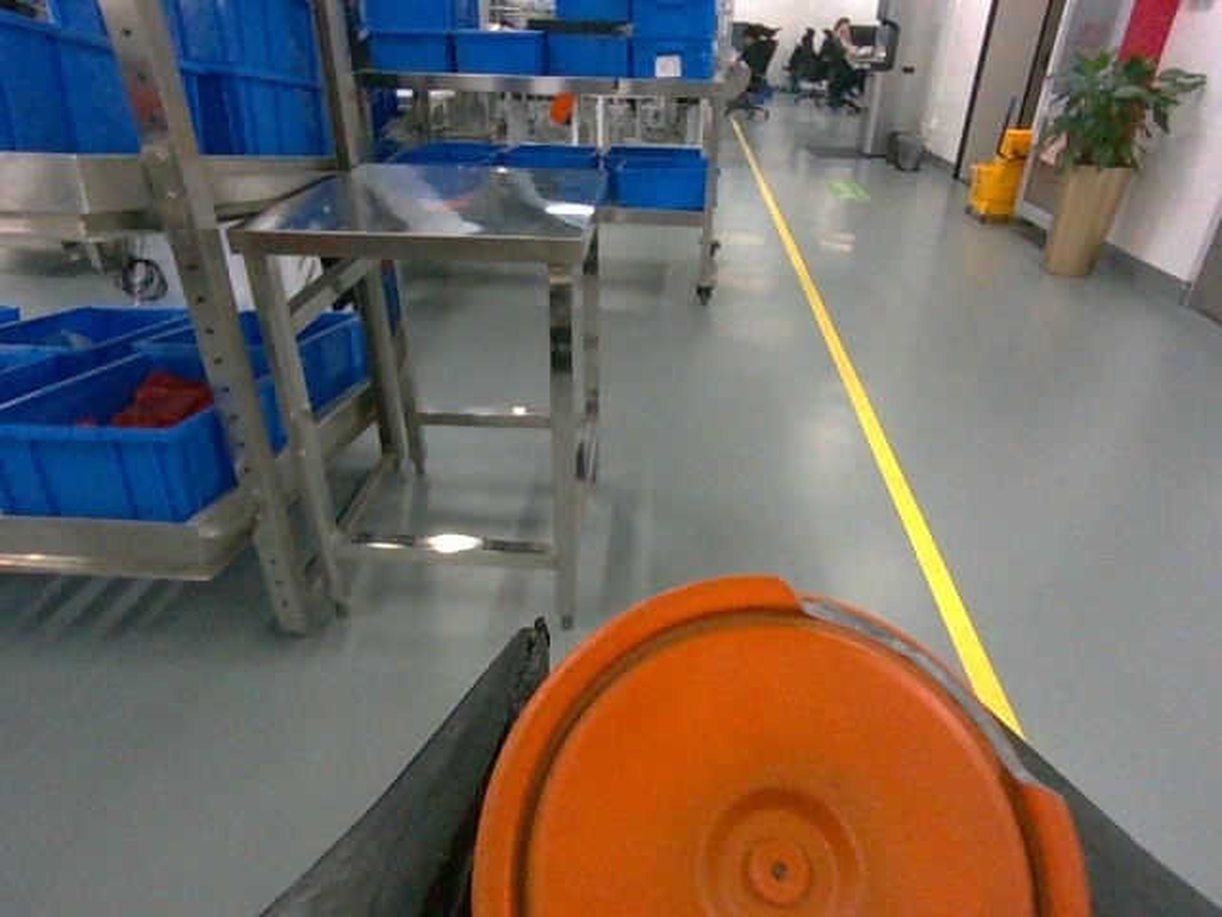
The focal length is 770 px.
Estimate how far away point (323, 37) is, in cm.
152.2
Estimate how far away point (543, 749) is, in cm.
7.2
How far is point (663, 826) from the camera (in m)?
0.065
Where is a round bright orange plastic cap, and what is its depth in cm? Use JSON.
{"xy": [774, 765], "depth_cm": 6.5}
